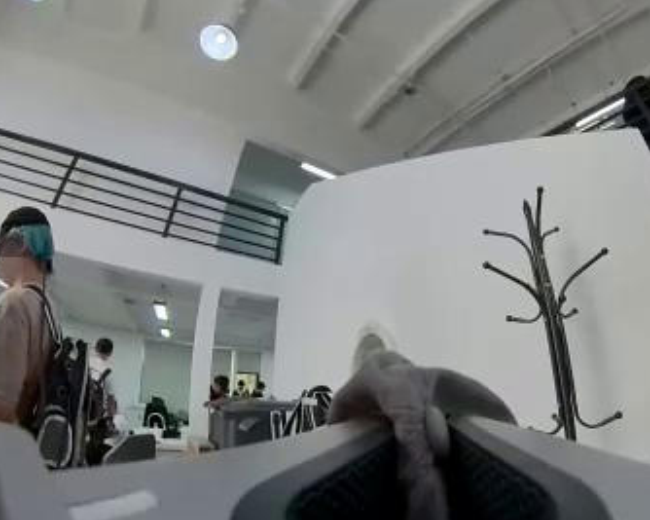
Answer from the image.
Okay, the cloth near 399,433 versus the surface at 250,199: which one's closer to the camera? the cloth near 399,433
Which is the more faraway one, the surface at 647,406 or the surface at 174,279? the surface at 174,279
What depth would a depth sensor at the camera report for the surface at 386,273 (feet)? approx. 6.5 feet
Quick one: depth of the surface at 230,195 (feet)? approx. 18.3 feet
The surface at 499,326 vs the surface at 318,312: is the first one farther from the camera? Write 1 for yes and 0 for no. 0
